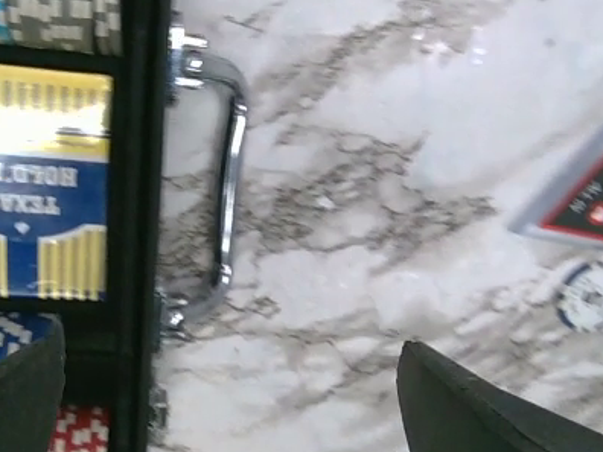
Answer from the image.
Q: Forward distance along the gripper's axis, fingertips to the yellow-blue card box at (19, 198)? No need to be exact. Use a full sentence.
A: Looking down the gripper's axis, the fingertips are behind the yellow-blue card box at (19, 198) by 0.09 meters.
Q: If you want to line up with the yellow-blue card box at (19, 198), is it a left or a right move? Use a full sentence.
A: To line up with the yellow-blue card box at (19, 198), the gripper must shift left.
